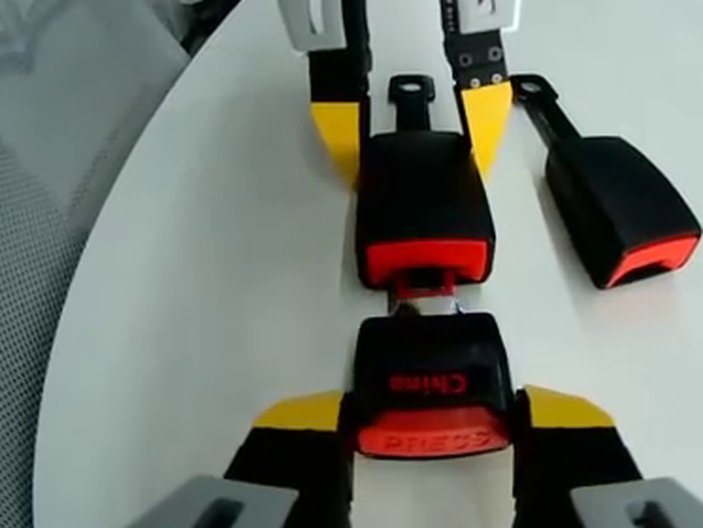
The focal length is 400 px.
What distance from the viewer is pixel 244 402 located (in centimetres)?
14.1

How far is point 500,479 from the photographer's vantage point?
0.113 m

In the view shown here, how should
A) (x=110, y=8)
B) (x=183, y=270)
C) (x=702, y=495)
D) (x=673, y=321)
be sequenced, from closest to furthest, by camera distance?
(x=702, y=495), (x=673, y=321), (x=183, y=270), (x=110, y=8)

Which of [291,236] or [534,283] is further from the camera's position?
[291,236]

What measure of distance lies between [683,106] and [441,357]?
0.855 ft

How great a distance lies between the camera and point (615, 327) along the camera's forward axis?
132 mm

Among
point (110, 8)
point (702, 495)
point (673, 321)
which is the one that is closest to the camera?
point (702, 495)

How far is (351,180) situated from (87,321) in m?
0.154

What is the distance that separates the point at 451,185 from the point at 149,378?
0.486 ft

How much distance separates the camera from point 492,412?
10.5 centimetres

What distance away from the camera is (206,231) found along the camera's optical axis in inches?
7.44

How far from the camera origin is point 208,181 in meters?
0.208

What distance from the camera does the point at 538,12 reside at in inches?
11.20

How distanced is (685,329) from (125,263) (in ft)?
0.871

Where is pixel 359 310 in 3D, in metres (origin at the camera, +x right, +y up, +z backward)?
(0.003, -0.018, -0.155)

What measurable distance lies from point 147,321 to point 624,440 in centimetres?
20.0

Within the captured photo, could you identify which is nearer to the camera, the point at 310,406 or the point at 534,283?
the point at 310,406

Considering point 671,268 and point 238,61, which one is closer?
point 671,268

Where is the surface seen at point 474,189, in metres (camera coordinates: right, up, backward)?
(0.046, 0.028, -0.143)

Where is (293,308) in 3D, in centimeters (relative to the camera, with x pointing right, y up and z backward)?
(-2.4, -1.8, -16.0)

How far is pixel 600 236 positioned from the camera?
0.427 ft

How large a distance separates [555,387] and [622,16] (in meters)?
0.390

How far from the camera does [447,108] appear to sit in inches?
8.46
